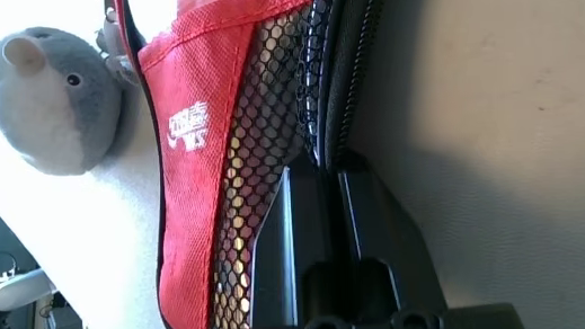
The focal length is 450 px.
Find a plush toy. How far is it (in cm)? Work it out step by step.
Position in the image: (52, 100)
Opposite edges: (0, 40), (106, 154)
Span in pixels = √((106 − 0)² + (154 − 40)²) = 156 px
Physical span ≈ 8.6 cm
Depth = focal length × physical span / span in pixels = 450 × 8.6 / 156 = 24.8 cm
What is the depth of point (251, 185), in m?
0.141
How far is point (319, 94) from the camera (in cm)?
12.2
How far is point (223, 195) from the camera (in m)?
0.146
